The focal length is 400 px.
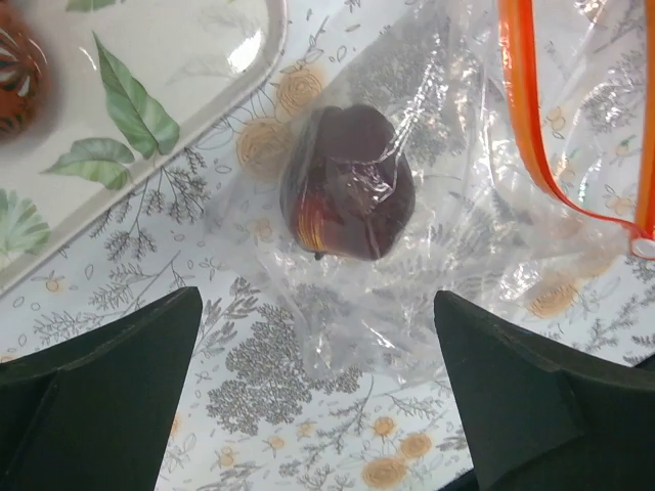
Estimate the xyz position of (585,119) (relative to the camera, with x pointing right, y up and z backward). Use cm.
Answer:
(17.5, 8.5, -26.1)

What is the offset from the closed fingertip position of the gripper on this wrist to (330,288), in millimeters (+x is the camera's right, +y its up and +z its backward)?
(9, -11, -144)

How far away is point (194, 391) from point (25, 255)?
0.156 metres

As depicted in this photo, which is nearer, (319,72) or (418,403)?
(319,72)

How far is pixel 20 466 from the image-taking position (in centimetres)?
6.4

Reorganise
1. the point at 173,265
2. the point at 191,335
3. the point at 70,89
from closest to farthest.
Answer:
the point at 191,335
the point at 70,89
the point at 173,265

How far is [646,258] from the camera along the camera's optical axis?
300 mm

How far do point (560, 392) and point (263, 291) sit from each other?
234 millimetres

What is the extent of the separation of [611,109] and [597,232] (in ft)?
0.282

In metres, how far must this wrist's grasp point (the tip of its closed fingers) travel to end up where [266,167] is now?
0.134

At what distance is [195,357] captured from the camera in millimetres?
307

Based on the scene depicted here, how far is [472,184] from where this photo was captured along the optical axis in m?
0.272

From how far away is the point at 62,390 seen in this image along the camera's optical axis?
0.071 meters

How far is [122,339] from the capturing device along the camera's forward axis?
0.094 metres

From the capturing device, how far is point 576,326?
320mm

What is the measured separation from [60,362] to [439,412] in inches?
12.90

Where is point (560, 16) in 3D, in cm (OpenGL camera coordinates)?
(14.4, 13.9, -23.8)

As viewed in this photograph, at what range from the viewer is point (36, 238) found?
26.0cm

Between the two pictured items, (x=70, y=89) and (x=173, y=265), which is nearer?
(x=70, y=89)

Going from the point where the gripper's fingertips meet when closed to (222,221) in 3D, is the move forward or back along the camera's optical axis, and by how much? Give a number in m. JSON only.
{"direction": "forward", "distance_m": 0.121}

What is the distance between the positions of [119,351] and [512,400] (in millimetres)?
90

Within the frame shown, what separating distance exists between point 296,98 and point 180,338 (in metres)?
0.169

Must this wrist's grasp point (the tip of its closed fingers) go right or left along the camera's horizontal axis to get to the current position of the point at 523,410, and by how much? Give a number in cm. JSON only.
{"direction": "right", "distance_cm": 4.5}

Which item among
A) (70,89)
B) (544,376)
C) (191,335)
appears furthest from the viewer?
(70,89)

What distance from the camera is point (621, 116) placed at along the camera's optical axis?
261 mm

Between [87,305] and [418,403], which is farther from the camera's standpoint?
[418,403]

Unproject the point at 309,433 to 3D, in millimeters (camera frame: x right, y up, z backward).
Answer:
(-8, -157, -341)
